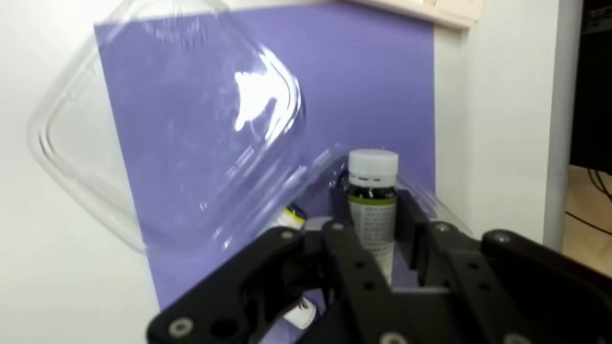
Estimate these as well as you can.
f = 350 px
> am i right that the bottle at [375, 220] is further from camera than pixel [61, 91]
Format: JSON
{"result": false}
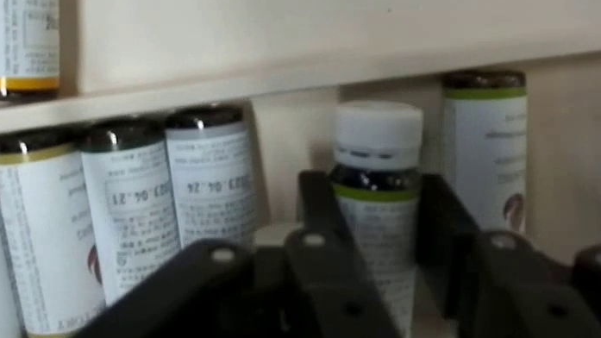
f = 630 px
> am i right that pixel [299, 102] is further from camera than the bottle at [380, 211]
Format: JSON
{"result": true}
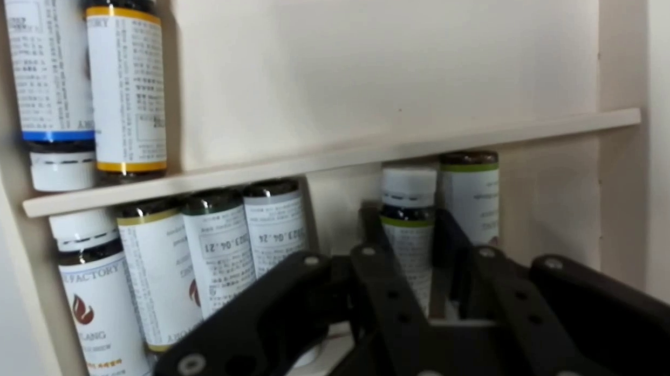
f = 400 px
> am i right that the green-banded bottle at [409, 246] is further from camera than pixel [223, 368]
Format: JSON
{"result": true}
